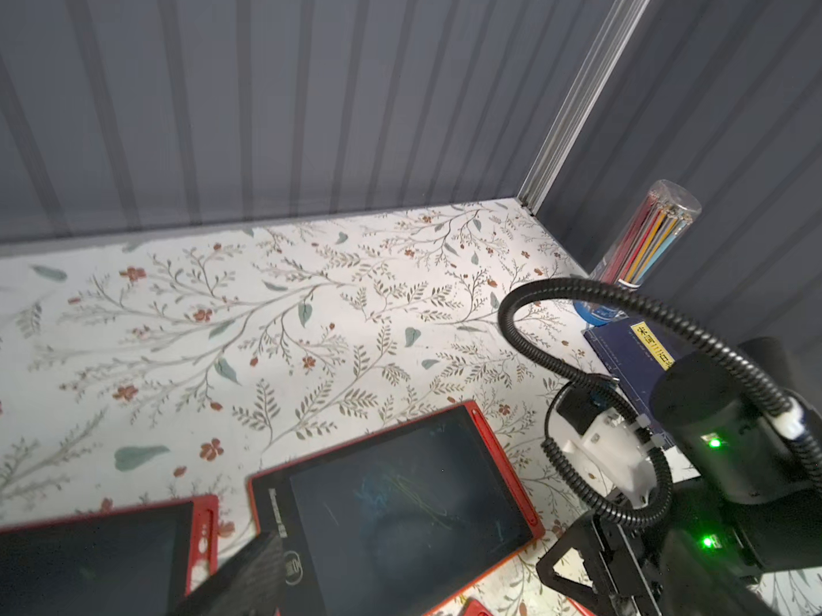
Can you tell me the distance from the gripper's fingers to the writing tablet at (395, 516)? (Unit: metres) Number only. -> 0.254
